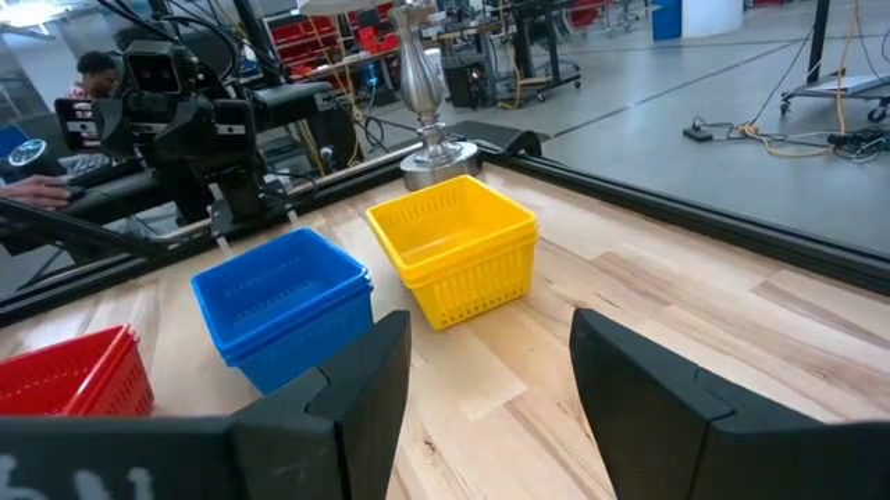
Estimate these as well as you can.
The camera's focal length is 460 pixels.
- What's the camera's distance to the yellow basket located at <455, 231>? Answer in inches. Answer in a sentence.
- From where the picture was taken, the yellow basket located at <455, 231> is about 19.3 inches away.
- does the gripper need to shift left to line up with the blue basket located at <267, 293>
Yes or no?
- yes
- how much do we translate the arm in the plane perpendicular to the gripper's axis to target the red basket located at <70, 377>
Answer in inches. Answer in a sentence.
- For a straight-on approach to the red basket located at <70, 377>, shift the end effector 12.3 inches to the left and 6.4 inches down.
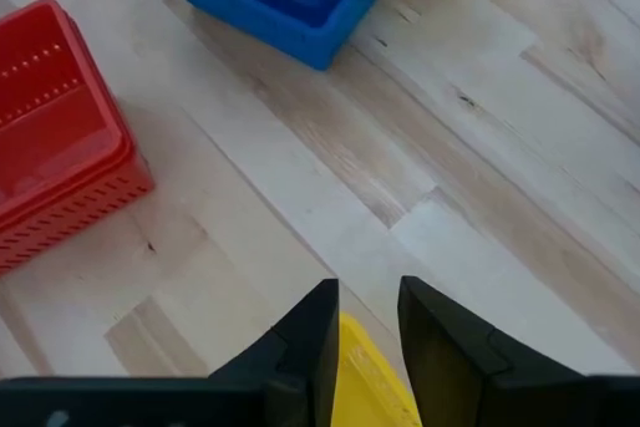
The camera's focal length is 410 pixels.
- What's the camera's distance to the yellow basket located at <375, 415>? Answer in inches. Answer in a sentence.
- From where the picture was taken, the yellow basket located at <375, 415> is about 9.0 inches away.
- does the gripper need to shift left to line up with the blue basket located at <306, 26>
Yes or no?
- yes
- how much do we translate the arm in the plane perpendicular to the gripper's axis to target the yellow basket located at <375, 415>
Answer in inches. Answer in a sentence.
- For a straight-on approach to the yellow basket located at <375, 415>, shift the end effector 0.6 inches to the right and 4.9 inches down.
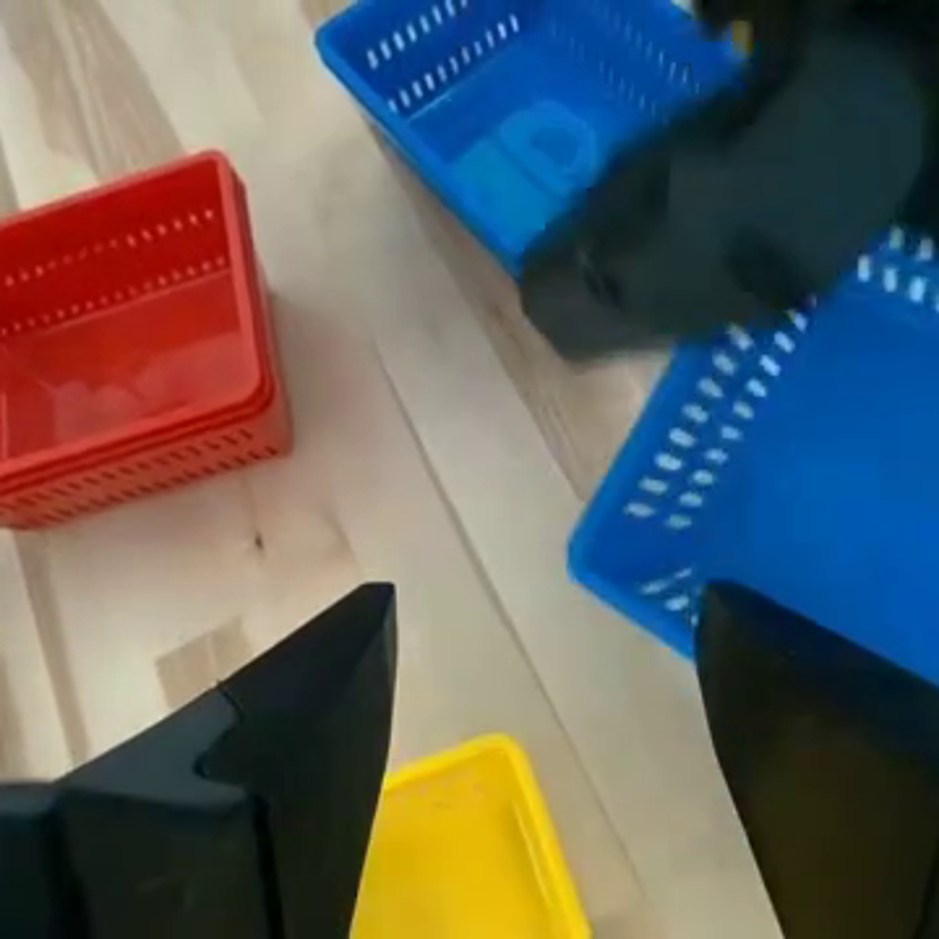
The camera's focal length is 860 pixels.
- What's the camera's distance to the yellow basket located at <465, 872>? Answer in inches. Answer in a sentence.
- From where the picture was taken, the yellow basket located at <465, 872> is about 11.3 inches away.
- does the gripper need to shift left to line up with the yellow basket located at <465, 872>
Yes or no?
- yes
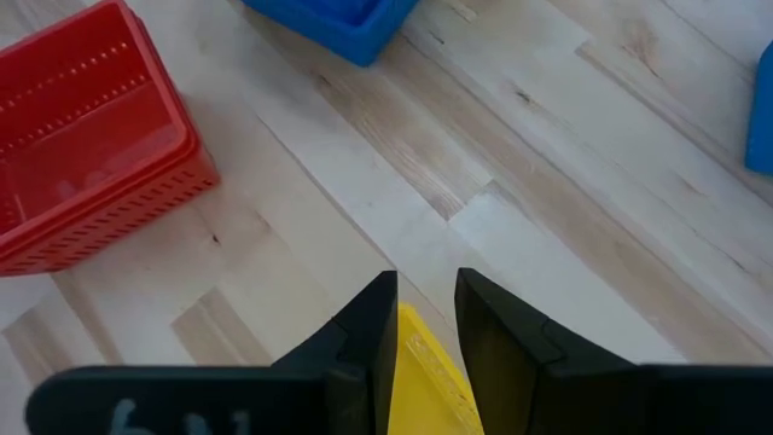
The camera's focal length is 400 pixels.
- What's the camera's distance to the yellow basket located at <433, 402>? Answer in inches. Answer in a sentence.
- From where the picture was taken, the yellow basket located at <433, 402> is about 9.0 inches away.
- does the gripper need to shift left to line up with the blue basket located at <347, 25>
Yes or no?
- yes
